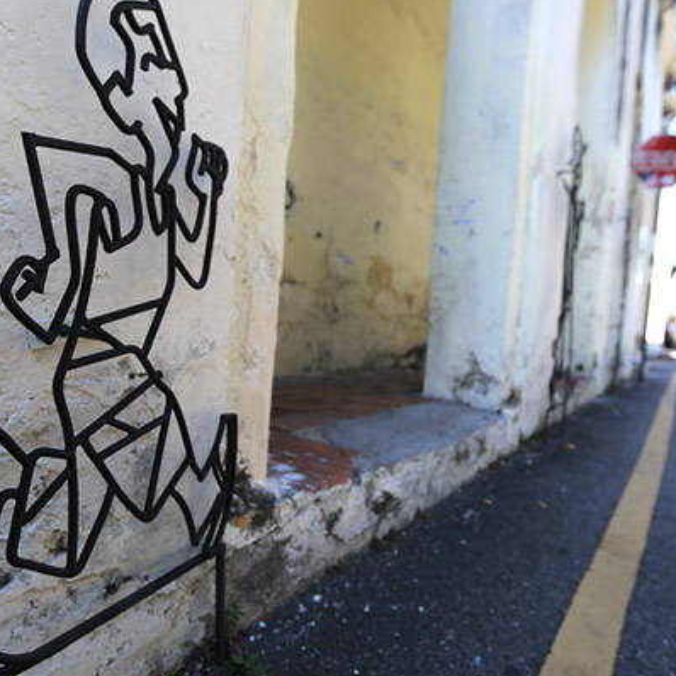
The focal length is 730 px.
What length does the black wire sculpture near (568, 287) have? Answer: 2.00 metres
